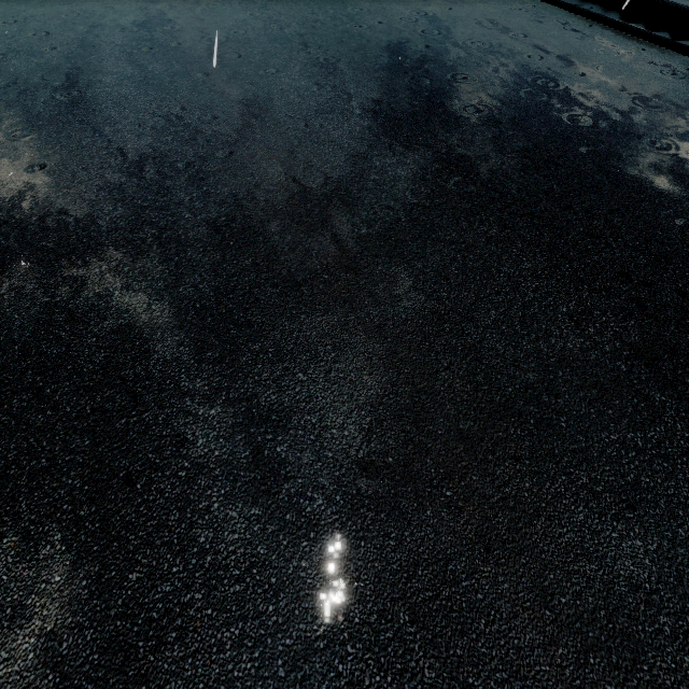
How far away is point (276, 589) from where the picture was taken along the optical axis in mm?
1121

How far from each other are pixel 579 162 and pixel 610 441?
7.57 feet

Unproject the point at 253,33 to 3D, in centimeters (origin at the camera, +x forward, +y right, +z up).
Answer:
(418, -110, 377)

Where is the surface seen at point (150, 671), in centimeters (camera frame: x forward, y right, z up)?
(101, -57, -95)

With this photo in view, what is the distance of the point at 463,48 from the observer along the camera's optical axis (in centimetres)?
404

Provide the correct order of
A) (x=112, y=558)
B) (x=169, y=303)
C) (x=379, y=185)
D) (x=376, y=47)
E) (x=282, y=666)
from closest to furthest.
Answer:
(x=282, y=666) < (x=112, y=558) < (x=169, y=303) < (x=379, y=185) < (x=376, y=47)

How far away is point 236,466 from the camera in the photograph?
1.33 m

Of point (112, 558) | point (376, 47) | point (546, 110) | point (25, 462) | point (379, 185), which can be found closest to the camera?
point (112, 558)

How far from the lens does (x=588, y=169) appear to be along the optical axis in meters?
2.60

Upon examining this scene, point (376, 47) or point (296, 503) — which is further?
point (376, 47)

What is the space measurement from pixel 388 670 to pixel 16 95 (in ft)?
16.1

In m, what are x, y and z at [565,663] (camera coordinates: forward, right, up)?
(1.03, 0.66, -0.96)

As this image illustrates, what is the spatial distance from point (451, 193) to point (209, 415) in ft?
6.90

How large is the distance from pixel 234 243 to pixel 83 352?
0.96m

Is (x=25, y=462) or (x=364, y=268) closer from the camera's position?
(x=25, y=462)

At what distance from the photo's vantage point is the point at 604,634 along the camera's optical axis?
1074mm

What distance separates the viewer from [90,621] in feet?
3.50

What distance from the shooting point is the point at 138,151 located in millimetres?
2615

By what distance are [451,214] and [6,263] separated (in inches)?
104

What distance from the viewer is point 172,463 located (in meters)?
1.34

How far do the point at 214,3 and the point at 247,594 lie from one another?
22.7 ft

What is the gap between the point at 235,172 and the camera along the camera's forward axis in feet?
8.13

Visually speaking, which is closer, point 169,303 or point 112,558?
point 112,558
